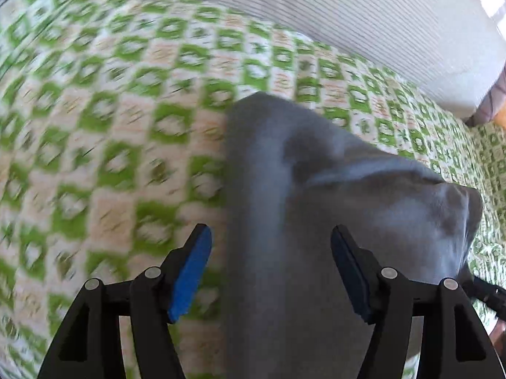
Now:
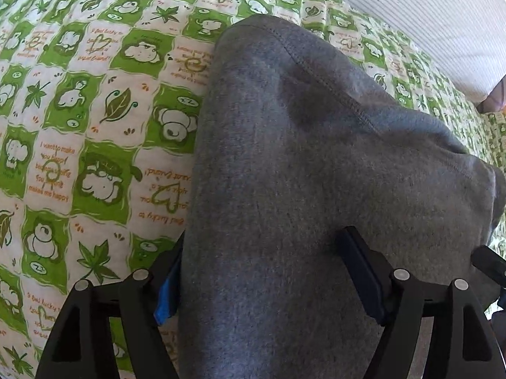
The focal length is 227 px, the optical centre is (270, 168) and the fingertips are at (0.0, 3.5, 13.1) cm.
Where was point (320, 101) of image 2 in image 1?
[311, 162]
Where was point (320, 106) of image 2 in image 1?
[311, 166]
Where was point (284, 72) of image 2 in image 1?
[282, 143]
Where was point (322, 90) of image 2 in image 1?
[312, 153]
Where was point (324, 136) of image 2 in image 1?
[316, 188]
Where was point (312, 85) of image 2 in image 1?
[305, 151]
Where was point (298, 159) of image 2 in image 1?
[295, 208]
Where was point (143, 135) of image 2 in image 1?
[182, 195]
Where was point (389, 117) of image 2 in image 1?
[366, 166]
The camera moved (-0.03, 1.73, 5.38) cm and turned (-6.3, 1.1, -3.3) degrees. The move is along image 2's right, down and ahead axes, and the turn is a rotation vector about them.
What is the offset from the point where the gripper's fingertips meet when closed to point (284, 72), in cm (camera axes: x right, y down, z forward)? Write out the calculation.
Match in image 1: (282, 143)
Lens distortion: too large to triangulate
Depth ≈ 12.4 cm
Right of the camera ≈ 0.8 cm
Down from the camera ≈ -5.6 cm
Offset = (right, down, depth) − fingertips = (0.8, -5.6, 12.4) − (0.0, 3.5, 13.1) = (0.8, -9.1, -0.7) cm
Between the fingers? no
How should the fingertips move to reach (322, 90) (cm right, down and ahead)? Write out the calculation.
Match in image 1: (312, 153)
Lens distortion: too large to triangulate
Depth ≈ 12.6 cm
Right of the camera ≈ 3.0 cm
Down from the camera ≈ -4.6 cm
Offset = (right, down, depth) − fingertips = (3.0, -4.6, 12.6) − (0.0, 3.5, 13.1) = (3.0, -8.1, -0.5) cm
Between the fingers? no
